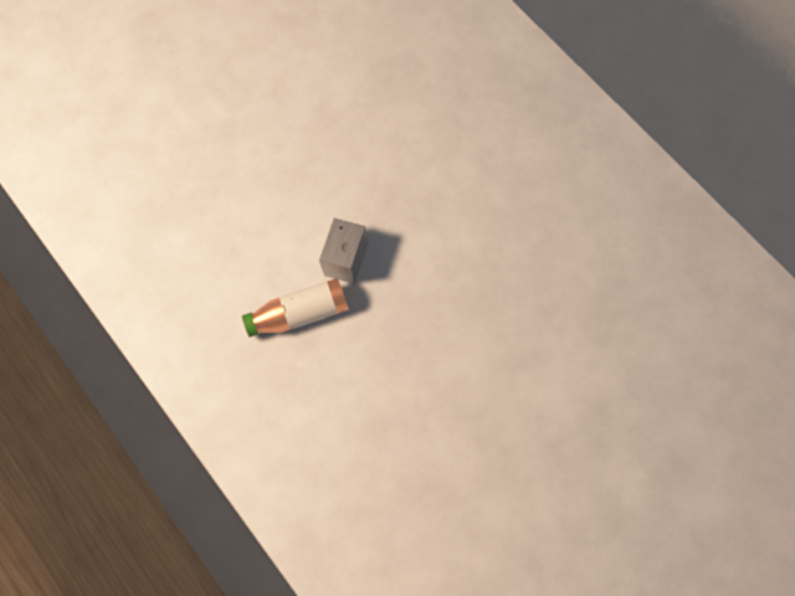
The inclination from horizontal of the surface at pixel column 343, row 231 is 2°.
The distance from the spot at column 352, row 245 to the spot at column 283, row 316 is 0.123 metres.
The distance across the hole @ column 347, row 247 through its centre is 0.015 metres.
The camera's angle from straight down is 19°.
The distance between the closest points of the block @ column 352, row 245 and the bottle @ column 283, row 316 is 0.005 metres.
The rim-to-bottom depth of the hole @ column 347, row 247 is 0.003 metres.
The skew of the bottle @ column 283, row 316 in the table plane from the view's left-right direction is 19°.
